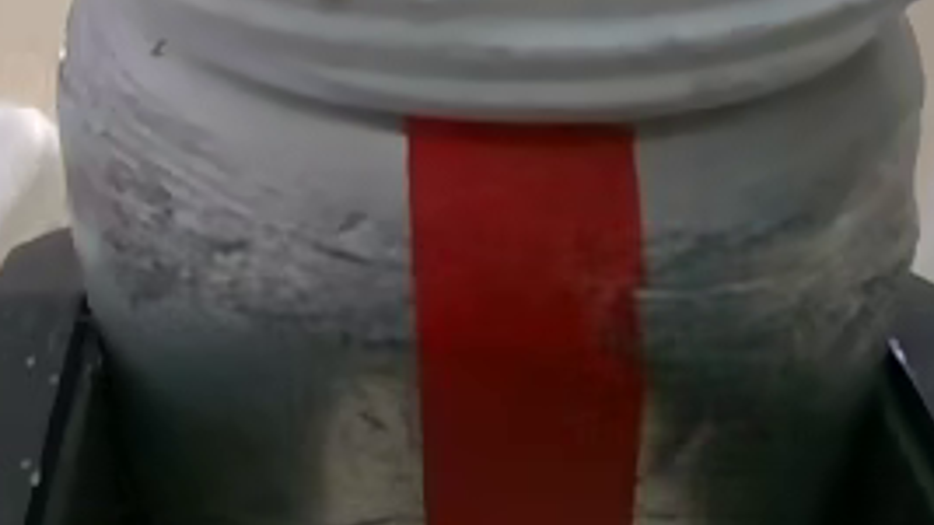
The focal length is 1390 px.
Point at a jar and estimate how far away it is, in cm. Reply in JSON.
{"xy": [498, 225], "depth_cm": 5.8}
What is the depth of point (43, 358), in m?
0.070
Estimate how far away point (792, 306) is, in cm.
6.2
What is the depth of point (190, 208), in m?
0.062
